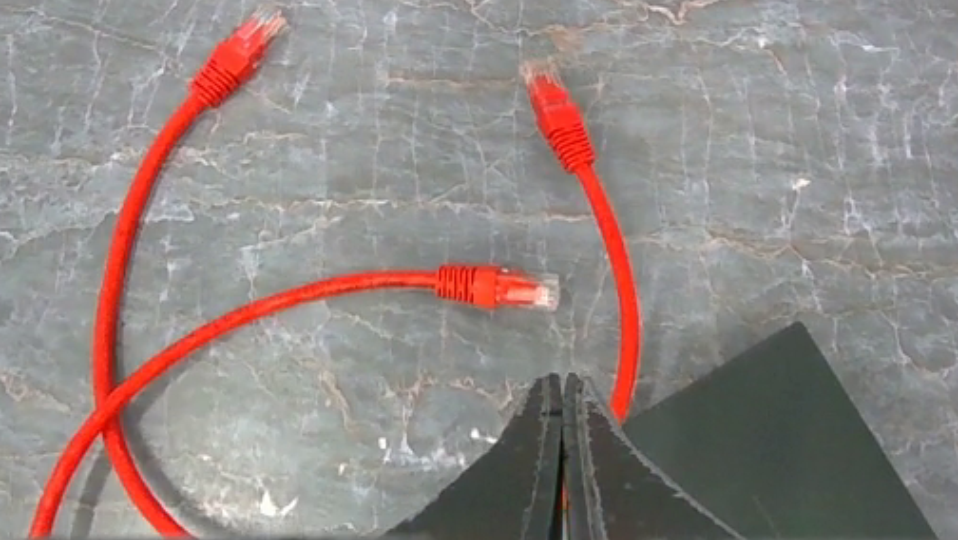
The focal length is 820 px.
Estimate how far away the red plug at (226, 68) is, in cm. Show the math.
True size ≈ 4.2 cm
Endpoints: (197, 98), (279, 15)
Size in the image = √((279 − 197)² + (98 − 15)²) = 117 px
Distance from the camera = focal length × true size / size in the image = 820 × 4.2 / 117 = 29.4 cm
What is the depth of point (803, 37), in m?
0.32
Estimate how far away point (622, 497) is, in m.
0.09
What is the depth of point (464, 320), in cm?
29.0
